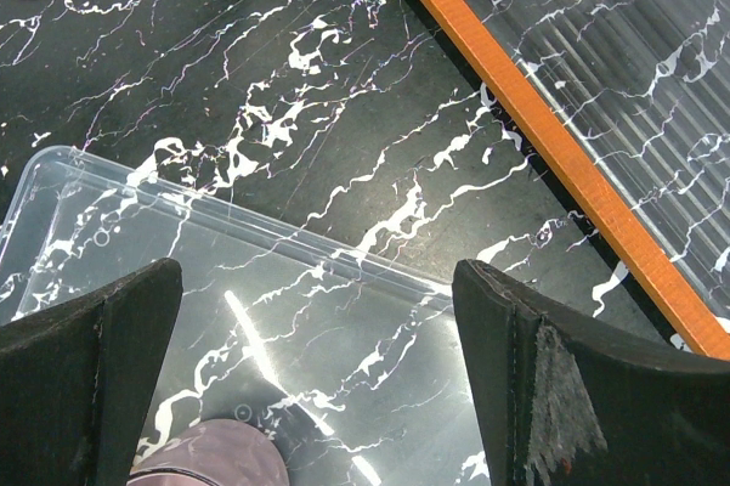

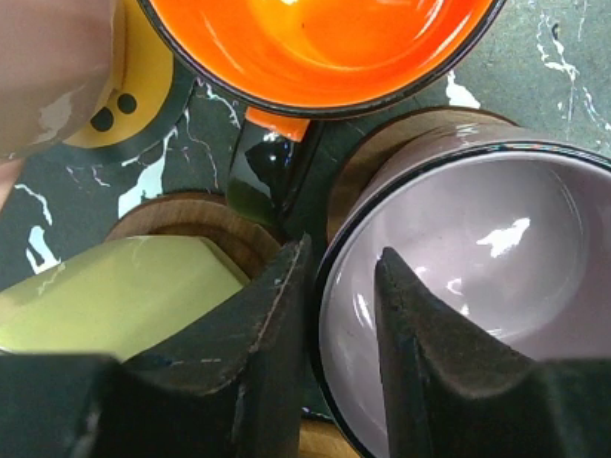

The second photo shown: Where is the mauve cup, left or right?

Right

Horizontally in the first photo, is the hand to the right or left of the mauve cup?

Right

